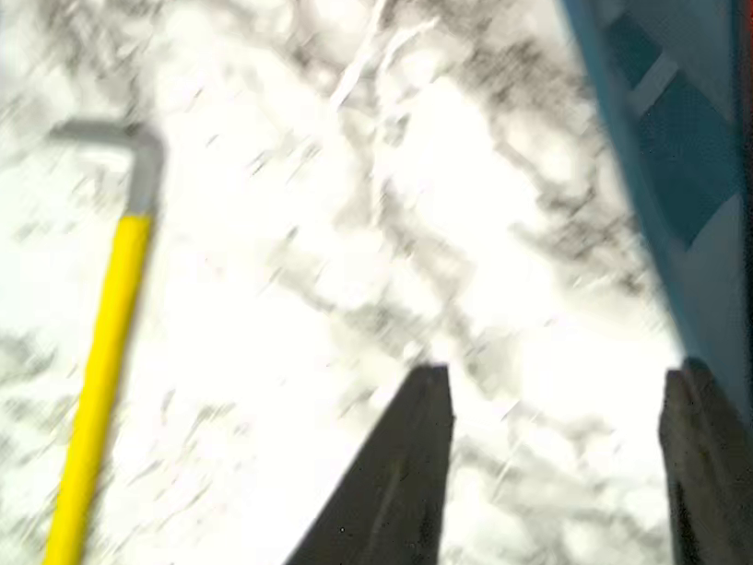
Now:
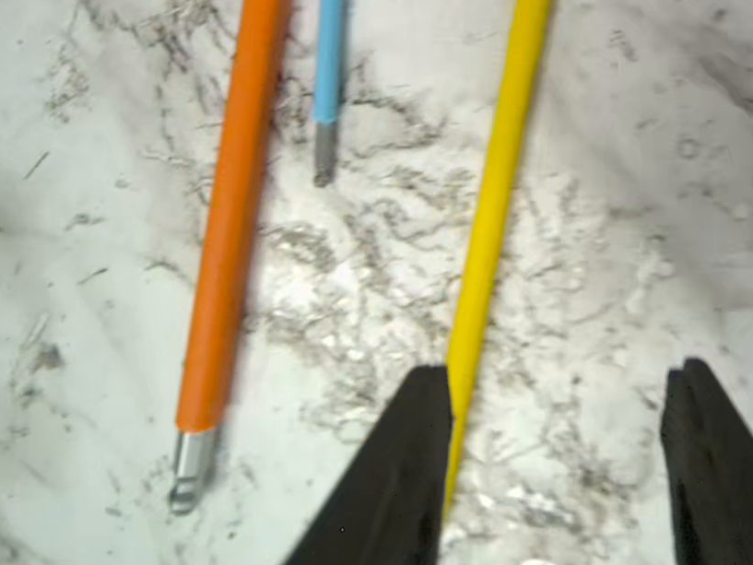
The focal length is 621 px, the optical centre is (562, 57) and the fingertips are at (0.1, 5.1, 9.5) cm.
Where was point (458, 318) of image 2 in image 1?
[55, 529]
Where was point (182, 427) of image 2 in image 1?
out of view
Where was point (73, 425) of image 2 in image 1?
out of view
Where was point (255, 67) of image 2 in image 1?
out of view
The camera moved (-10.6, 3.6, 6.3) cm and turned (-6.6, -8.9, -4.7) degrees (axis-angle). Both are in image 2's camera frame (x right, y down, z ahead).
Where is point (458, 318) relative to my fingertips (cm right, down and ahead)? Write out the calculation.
In image 1: (55, 529)
Lens distortion: small
Without the rotation = (55, 529) rotated by (6.6, 8.9, 4.7) degrees = (198, 354)
Shift in x = 198 - 458 = -260 px
Pixels from centre = 198 - 562 = -364 px
Depth = (focal length * move right - pixels from centre * move ahead) / shift = (621 * (-10.6) - (-364) * 6.3) / (-260) = (-6582.6 - (-2293.2)) / (-260) = -4289.4 / (-260) = 16.5 cm
Right of the camera ~ -2.7 cm
Down from the camera ~ 6.5 cm
From the fingertips = (right, down, depth) - fingertips = (-2.7, 6.5, 16.5) - (0.1, 5.1, 9.5) = (-2.8, 1.4, 7.0) cm
Is that point where the fingertips would close? no
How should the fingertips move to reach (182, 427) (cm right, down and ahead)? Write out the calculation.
In image 1: out of view, so can't triangulate
Estimated depth ~ 16.3 cm
Right of the camera ~ -10.0 cm
Down from the camera ~ 9.1 cm
From the fingertips = (right, down, depth) - fingertips = (-10.0, 9.1, 16.3) - (0.1, 5.1, 9.5) = (-10.1, 4.0, 6.8) cm
Is that point where the fingertips would close? no
